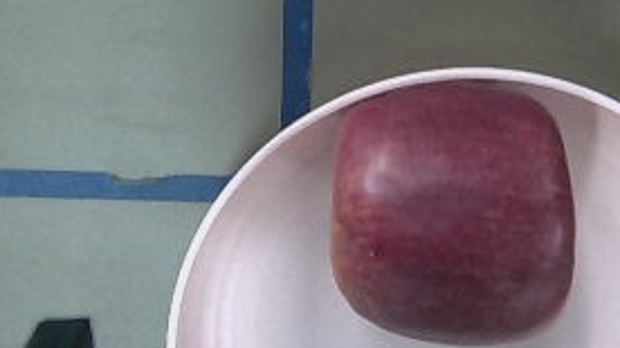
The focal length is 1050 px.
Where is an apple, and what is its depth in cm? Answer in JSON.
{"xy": [452, 241], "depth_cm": 27.7}
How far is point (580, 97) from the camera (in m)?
0.321
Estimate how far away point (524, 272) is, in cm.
27.8
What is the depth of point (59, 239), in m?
0.365
